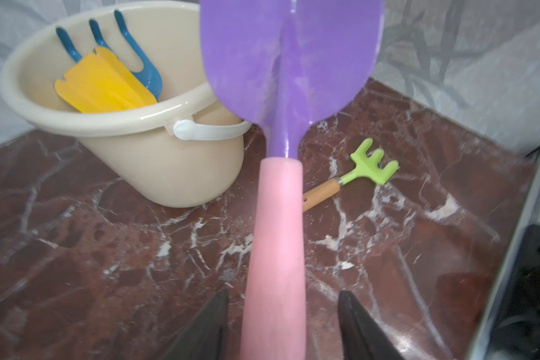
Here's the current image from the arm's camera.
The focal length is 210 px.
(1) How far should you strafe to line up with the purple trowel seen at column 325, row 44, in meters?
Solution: right: 0.018 meters
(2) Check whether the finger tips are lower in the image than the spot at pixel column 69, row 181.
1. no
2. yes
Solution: 2.
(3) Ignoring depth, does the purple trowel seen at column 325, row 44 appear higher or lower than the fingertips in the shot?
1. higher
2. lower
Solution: 1.
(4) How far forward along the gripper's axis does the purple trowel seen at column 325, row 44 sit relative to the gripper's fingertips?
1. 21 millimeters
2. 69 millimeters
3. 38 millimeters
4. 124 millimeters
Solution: 3.
